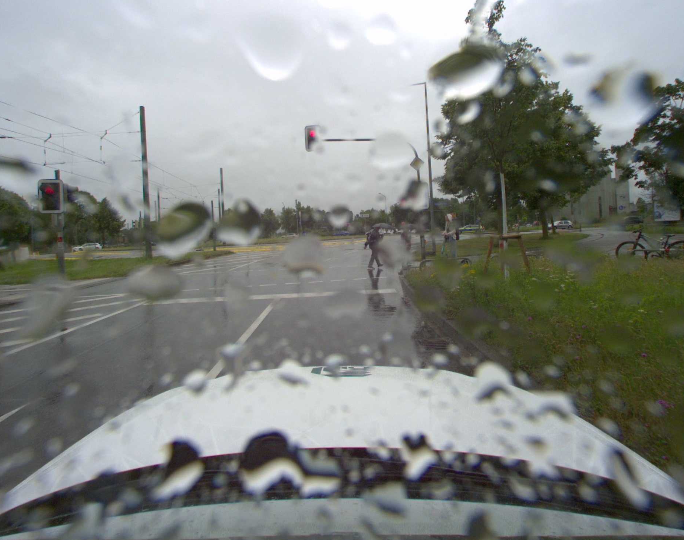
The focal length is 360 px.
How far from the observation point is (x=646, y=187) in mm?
40432

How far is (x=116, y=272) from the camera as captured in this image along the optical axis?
530 inches

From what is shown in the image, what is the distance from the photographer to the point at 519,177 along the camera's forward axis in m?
19.3

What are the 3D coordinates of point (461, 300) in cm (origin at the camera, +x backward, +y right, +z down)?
(-526, 171, 41)

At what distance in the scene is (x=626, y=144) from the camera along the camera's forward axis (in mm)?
41452

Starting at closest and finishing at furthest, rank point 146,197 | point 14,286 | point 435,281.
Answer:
point 435,281, point 14,286, point 146,197

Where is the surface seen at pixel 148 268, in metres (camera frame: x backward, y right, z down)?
(-14.29, -7.79, -0.08)

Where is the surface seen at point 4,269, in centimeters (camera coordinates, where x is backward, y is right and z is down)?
(-1859, -1782, -6)

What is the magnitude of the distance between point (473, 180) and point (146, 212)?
61.0 ft

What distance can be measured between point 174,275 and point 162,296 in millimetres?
4923

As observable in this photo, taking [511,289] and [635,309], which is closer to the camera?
[635,309]

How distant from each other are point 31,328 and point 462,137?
27.3 ft

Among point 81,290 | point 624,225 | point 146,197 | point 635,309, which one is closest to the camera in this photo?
point 635,309

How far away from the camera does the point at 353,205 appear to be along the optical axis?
5047 centimetres

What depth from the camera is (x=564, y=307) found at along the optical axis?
436 centimetres

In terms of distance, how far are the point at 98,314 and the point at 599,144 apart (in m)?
34.5

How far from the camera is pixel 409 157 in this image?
44.4 ft

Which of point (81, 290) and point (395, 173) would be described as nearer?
point (81, 290)

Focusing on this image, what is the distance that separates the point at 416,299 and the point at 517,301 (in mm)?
2693

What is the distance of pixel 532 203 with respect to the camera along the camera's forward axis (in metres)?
28.9

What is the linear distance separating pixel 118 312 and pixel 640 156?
2171 inches

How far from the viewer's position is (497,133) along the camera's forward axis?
650 cm

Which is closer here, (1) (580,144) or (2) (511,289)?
(2) (511,289)
